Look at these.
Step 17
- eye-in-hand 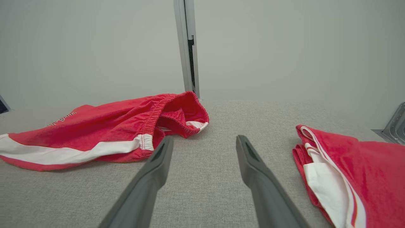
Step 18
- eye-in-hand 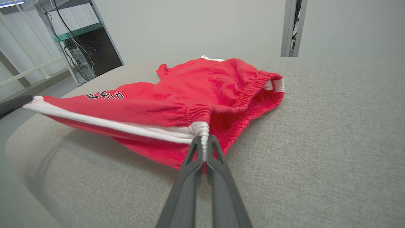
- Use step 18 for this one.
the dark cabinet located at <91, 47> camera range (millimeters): 1493
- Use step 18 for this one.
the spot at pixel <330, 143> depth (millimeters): 160
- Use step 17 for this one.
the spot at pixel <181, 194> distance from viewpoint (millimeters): 187
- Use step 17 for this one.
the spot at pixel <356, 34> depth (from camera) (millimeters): 547
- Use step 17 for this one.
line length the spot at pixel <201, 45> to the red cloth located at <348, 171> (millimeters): 602
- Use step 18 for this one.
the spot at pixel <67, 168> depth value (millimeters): 227
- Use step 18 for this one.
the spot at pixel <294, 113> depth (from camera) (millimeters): 200
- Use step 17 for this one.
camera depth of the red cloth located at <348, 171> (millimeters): 176
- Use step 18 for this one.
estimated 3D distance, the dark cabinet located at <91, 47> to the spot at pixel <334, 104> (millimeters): 1943
